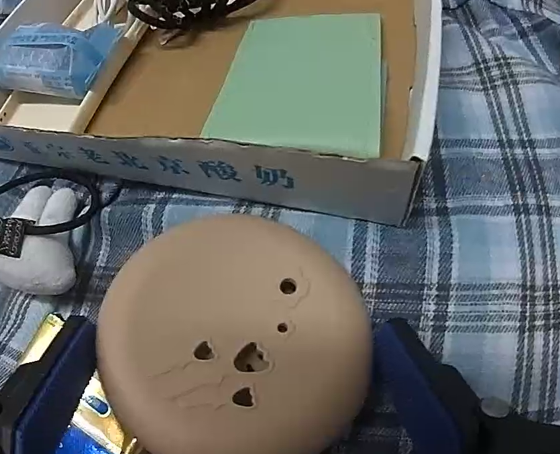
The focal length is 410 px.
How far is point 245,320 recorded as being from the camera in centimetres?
11.1

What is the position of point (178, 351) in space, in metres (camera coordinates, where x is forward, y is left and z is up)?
(0.104, 0.026, -0.033)

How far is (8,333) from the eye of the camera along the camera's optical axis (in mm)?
142

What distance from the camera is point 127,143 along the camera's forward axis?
129mm

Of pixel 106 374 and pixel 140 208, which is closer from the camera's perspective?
pixel 106 374

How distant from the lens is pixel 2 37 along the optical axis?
0.193 m

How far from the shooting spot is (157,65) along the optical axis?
0.199m

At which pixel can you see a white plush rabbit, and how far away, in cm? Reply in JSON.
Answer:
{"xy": [27, 253], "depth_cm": 12.6}

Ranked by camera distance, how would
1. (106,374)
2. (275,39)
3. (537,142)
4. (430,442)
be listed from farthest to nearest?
(275,39) > (537,142) > (106,374) > (430,442)

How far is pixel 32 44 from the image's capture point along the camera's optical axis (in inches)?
6.90

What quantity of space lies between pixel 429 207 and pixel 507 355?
59 mm

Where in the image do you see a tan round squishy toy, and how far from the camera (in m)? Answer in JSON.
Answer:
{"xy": [235, 340], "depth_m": 0.107}

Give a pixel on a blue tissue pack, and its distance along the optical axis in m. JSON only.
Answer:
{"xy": [50, 62], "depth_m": 0.174}

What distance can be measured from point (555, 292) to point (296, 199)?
0.326 ft

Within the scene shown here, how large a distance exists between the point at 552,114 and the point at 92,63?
0.219 metres

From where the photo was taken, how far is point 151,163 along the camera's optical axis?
14.1 centimetres

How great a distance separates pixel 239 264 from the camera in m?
0.120

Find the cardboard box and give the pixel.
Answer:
(426, 45)

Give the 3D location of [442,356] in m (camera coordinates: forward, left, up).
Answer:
(0.119, -0.052, -0.041)

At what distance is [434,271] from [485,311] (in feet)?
0.074

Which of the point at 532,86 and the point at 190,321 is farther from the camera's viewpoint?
the point at 532,86
